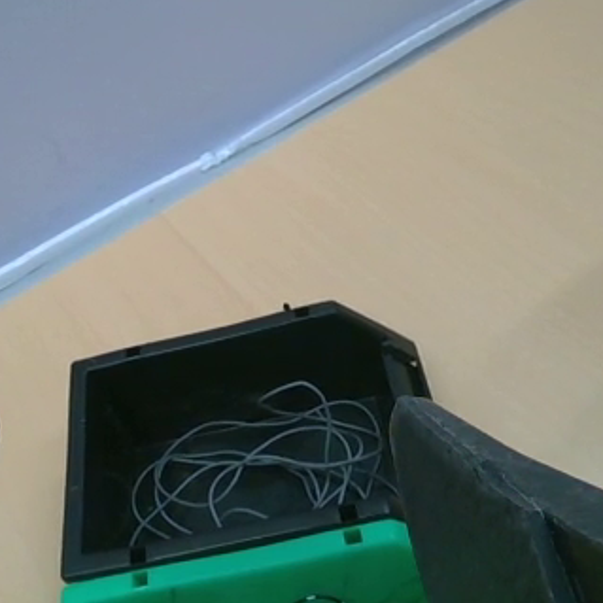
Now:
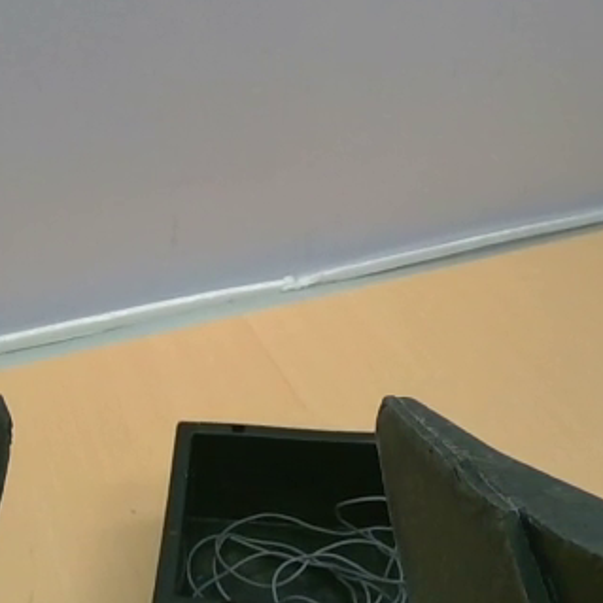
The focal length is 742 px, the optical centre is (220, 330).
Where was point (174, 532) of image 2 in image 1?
[76, 486]
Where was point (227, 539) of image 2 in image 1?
[169, 462]
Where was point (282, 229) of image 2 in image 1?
[177, 107]
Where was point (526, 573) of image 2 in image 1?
on the gripper
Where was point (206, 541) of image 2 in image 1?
[149, 470]
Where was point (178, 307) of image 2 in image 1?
[96, 225]
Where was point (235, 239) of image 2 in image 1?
[128, 135]
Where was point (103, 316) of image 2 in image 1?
[20, 260]
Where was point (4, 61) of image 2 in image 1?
out of view
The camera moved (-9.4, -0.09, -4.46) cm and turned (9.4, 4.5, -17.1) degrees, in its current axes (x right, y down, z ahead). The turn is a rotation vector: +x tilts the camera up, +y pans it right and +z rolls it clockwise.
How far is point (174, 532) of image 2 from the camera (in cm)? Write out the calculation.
In image 1: (76, 486)
Lens distortion: small
Corrected for the turn = (76, 486) rotated by (-9.4, -4.5, 17.1) degrees = (-54, 559)
Parallax in x = -54 - 174 = -228 px
Pixels from centre = -54 - 220 = -274 px
Depth = (focal length · move right - pixels from centre · move ahead) / parallax = (742 · (-9.4) - (-274) · (-4.46)) / (-228) = (-6974.8 - 1222.04) / (-228) = -8196.84 / (-228) = 36.0 cm
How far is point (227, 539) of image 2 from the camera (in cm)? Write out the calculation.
In image 1: (169, 462)
Lens distortion: small
Corrected for the turn = (169, 462) rotated by (-9.4, -4.5, 17.1) degrees = (50, 562)
Parallax in x = 50 - 227 = -177 px
Pixels from centre = 50 - 220 = -170 px
Depth = (focal length · move right - pixels from centre · move ahead) / parallax = (742 · (-9.4) - (-170) · (-4.46)) / (-177) = (-6974.8 - 758.2) / (-177) = -7733 / (-177) = 43.7 cm
